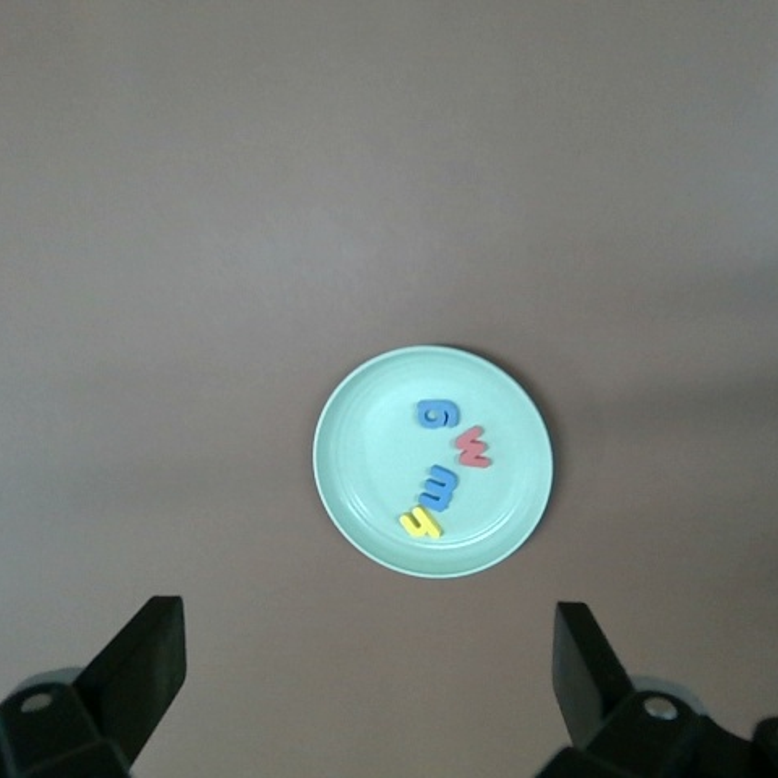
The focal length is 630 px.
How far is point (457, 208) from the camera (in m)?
0.498
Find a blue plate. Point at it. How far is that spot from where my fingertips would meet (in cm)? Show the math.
Where the fingertips would meet: pixel (370, 633), depth ≈ 16.4 cm
Blue plate: pixel (384, 449), depth ≈ 54.5 cm
Forward = object depth - fingertip depth = 54.5 - 16.4 = 38.1 cm
Right of the fingertips ≈ -1.2 cm
Down from the fingertips ≈ -1.6 cm
Straight-line distance = √(forward² + right² + down²) = √(38.1² + (-1.2)² + (-1.6)²) = 38.2 cm
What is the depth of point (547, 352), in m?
0.508
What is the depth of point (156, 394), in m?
0.580
